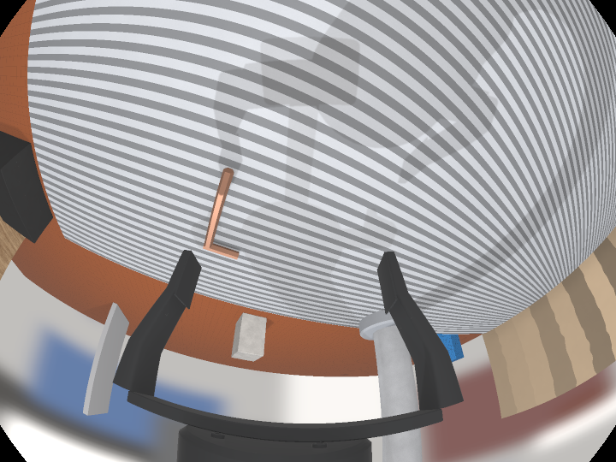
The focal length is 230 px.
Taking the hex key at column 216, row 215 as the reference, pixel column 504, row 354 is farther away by 268 millimeters.
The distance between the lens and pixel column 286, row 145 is 127 millimeters.
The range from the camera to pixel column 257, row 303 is 269 millimeters.
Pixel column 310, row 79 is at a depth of 99 millimeters.
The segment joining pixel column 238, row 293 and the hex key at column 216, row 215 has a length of 128 millimeters.
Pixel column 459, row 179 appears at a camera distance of 141 millimeters.
